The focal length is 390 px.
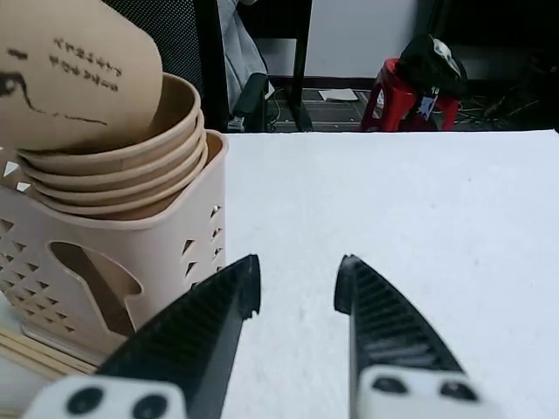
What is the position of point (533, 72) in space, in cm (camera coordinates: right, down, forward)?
(116.6, -65.3, 188.0)

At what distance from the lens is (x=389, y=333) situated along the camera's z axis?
0.094 metres

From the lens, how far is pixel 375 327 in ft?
0.317

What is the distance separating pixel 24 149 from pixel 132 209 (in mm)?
40

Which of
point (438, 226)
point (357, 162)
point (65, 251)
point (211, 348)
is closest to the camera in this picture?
point (211, 348)

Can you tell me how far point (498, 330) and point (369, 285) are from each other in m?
0.242

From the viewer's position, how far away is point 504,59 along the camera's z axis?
2011mm

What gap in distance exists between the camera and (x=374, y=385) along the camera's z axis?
0.251ft

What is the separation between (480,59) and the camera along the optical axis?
2.003 m

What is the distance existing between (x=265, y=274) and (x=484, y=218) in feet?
0.759

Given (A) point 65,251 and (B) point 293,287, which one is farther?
(B) point 293,287

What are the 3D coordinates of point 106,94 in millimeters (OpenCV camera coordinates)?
(-58, -37, 126)

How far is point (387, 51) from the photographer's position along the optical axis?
6.631 feet

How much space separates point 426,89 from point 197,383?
4.612 ft

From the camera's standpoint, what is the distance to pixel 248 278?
0.404 ft

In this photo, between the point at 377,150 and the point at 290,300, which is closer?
the point at 290,300

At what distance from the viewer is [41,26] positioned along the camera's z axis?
0.105 metres

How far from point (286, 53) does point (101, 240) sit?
6.619 feet

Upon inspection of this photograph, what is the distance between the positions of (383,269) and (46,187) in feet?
0.874

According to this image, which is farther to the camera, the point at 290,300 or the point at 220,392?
the point at 290,300

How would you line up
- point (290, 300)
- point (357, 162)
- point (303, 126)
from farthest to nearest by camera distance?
point (303, 126) > point (357, 162) > point (290, 300)

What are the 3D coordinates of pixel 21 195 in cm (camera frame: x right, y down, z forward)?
(-10.3, -0.6, 15.2)

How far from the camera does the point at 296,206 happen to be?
39.3 cm
